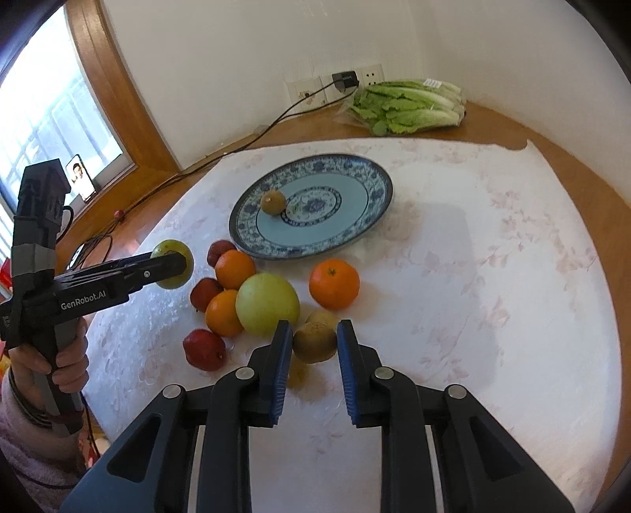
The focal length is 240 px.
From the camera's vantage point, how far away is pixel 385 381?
0.232ft

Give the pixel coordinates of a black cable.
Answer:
(244, 146)

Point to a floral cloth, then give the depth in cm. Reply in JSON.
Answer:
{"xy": [493, 276], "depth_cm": 15.3}

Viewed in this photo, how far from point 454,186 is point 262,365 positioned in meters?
0.255

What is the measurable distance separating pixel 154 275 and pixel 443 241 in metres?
0.234

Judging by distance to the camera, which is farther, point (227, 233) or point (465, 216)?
point (227, 233)

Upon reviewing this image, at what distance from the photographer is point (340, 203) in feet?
0.808

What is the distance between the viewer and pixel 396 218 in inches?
8.61

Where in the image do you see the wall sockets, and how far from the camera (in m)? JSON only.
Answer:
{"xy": [372, 74], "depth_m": 0.503}

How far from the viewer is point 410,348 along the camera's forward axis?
143mm

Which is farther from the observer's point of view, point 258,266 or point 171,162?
point 171,162

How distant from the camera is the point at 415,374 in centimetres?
13.2

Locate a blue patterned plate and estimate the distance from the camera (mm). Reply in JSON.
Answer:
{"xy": [355, 221], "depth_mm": 221}

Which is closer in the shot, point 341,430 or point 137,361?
point 341,430

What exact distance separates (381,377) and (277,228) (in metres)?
0.197

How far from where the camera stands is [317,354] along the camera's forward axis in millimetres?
111

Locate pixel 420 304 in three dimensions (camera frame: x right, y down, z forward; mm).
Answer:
(75, 29, 160)

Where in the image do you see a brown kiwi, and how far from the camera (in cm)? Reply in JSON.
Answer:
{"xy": [314, 341], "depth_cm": 11.0}

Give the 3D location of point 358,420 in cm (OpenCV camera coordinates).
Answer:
(1.3, 4.8, 6.3)

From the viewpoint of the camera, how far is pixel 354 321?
0.167m

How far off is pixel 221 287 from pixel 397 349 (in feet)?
0.482

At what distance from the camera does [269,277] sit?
0.160 meters
